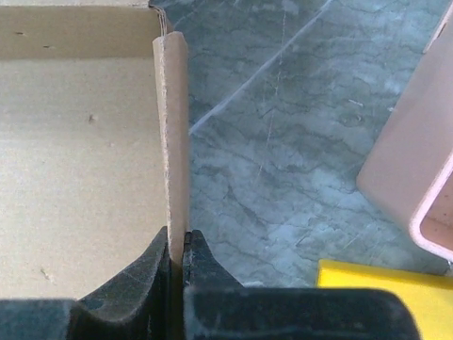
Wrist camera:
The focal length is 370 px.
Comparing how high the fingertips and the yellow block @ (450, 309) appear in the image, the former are higher.
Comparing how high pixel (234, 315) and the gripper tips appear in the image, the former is lower.
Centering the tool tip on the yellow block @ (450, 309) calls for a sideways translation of 111 mm right.
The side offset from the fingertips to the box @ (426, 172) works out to 60 mm right.
